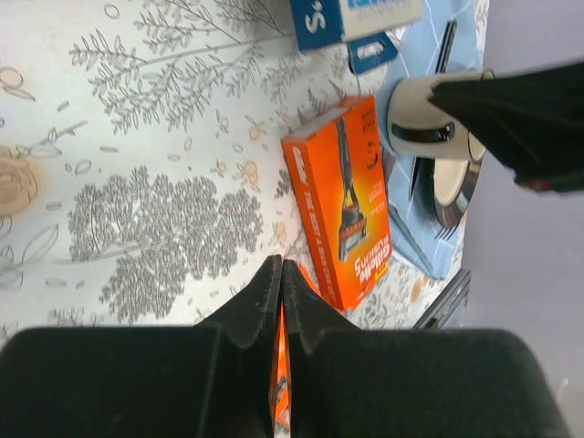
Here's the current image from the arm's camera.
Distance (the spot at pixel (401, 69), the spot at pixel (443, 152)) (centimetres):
10.8
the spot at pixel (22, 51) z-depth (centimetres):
14.5
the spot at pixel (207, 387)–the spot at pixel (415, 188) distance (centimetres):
46.8
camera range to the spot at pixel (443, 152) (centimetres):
35.1
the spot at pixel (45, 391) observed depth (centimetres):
2.9
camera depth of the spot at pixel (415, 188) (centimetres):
46.1
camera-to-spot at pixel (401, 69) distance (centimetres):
38.7
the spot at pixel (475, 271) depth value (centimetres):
77.3
